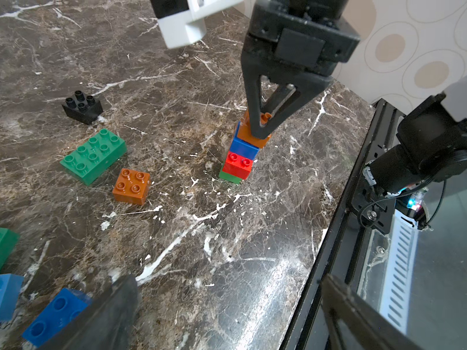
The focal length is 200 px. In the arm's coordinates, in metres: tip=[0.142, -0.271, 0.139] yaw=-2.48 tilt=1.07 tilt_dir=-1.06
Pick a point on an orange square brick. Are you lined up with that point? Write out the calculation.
Orange square brick: pixel (133, 181)
Going straight down, the gripper lands at: (194, 301)
Gap right in the image ~ -0.084 m
Gap up in the image ~ 0.111 m
Image right, in the arm's axes = (cos(yaw), sin(yaw)) = (cos(-2.48), sin(-2.48)) = (-0.789, -0.614)
Image up, in the arm's axes = (-sin(yaw), cos(yaw)) = (0.614, -0.789)
Move = gap right * image right + gap up * image up = -0.084 * (-0.789, -0.614) + 0.111 * (0.614, -0.789) = (0.134, -0.036) m
Goal = tip + move = (0.142, -0.271) + (0.134, -0.036) = (0.276, -0.307) m
Length of the move = sqrt(0.134**2 + (-0.036)**2) = 0.139 m
Lined up (within 0.02 m)? 0.139 >= 0.02, so no
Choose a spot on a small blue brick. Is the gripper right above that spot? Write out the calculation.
Small blue brick: pixel (71, 300)
Going straight down, the gripper lands at: (194, 301)
Gap right in the image ~ -0.098 m
Gap up in the image ~ -0.002 m
Image right, in the arm's axes = (cos(yaw), sin(yaw)) = (cos(-2.48), sin(-2.48)) = (-0.789, -0.614)
Image up, in the arm's axes = (-sin(yaw), cos(yaw)) = (0.614, -0.789)
Move = gap right * image right + gap up * image up = -0.098 * (-0.789, -0.614) + (-0.002) * (0.614, -0.789) = (0.076, 0.062) m
Goal = tip + move = (0.142, -0.271) + (0.076, 0.062) = (0.218, -0.209) m
Length of the move = sqrt(0.076**2 + 0.062**2) = 0.098 m
Lined up (within 0.02 m)? 0.098 >= 0.02, so no
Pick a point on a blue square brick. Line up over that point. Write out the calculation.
Blue square brick: pixel (240, 147)
Going straight down, the gripper lands at: (194, 301)
Gap right in the image ~ 0.032 m
Gap up in the image ~ 0.141 m
Image right, in the arm's axes = (cos(yaw), sin(yaw)) = (cos(-2.48), sin(-2.48)) = (-0.789, -0.614)
Image up, in the arm's axes = (-sin(yaw), cos(yaw)) = (0.614, -0.789)
Move = gap right * image right + gap up * image up = 0.032 * (-0.789, -0.614) + 0.141 * (0.614, -0.789) = (0.061, -0.131) m
Goal = tip + move = (0.142, -0.271) + (0.061, -0.131) = (0.203, -0.402) m
Length of the move = sqrt(0.061**2 + (-0.131)**2) = 0.145 m
Lined up before moving (within 0.02 m)? 0.145 >= 0.02, so no
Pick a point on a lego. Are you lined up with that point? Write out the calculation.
Lego: pixel (104, 148)
Going straight down, the gripper lands at: (194, 301)
Gap right in the image ~ -0.125 m
Gap up in the image ~ 0.147 m
Image right, in the arm's axes = (cos(yaw), sin(yaw)) = (cos(-2.48), sin(-2.48)) = (-0.789, -0.614)
Image up, in the arm's axes = (-sin(yaw), cos(yaw)) = (0.614, -0.789)
Move = gap right * image right + gap up * image up = -0.125 * (-0.789, -0.614) + 0.147 * (0.614, -0.789) = (0.189, -0.039) m
Goal = tip + move = (0.142, -0.271) + (0.189, -0.039) = (0.331, -0.310) m
Length of the move = sqrt(0.189**2 + (-0.039)**2) = 0.193 m
Lined up (within 0.02 m)? 0.193 >= 0.02, so no
